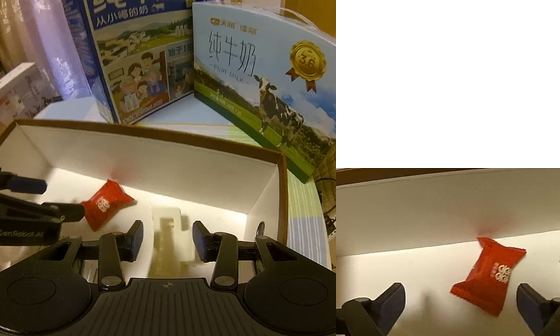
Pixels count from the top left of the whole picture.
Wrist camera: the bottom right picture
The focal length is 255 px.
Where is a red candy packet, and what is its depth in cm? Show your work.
Position in the image: (489, 276)
Edge pixels: (473, 304), (504, 246)
Span in pixels = √((504 - 473)² + (304 - 246)²) = 66 px
Actual span ≈ 5.8 cm
Distance = focal length × actual span / span in pixels = 255 × 5.8 / 66 = 22.4 cm
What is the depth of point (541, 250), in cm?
24.6
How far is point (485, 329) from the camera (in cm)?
20.7
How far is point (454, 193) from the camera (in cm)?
17.4
